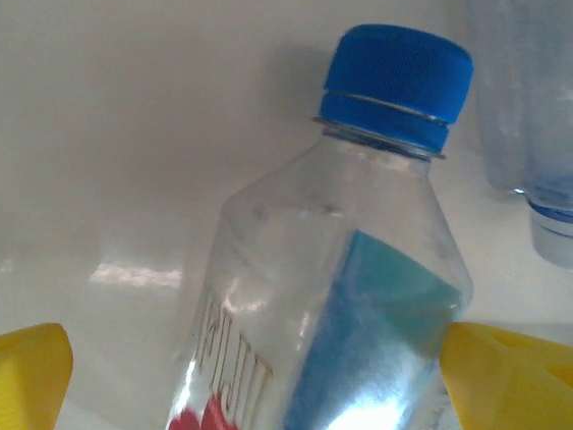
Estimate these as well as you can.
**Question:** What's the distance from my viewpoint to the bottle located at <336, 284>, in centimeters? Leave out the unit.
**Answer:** 8.2

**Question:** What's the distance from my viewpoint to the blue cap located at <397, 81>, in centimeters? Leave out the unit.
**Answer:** 7.7

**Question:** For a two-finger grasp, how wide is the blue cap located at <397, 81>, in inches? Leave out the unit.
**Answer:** 1.1

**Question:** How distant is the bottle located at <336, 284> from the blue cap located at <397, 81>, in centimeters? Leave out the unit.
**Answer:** 4.2

